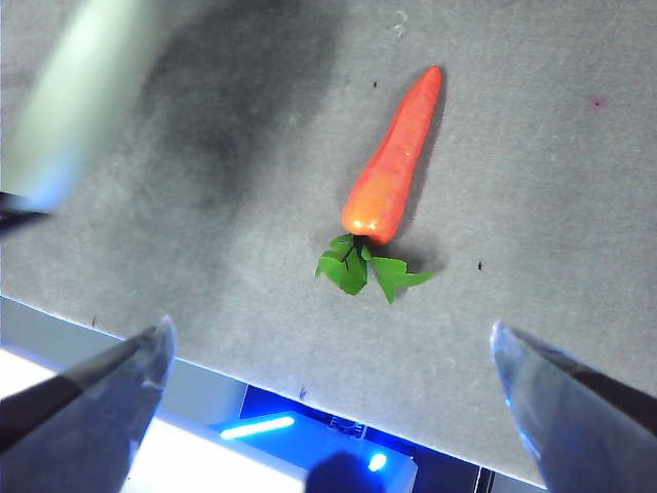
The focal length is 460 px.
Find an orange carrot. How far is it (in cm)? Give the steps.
Location: (373, 211)
Edges: (362, 236), (438, 68)
Apparent span = sqrt((438 - 362)**2 + (236 - 68)**2) = 184 px
Real span ~ 13.8 cm
Depth = focal length * real span / apparent span = 460 * 13.8 / 184 = 34.5 cm
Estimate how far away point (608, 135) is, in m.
0.310
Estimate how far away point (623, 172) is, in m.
0.304
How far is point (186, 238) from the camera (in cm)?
41.5
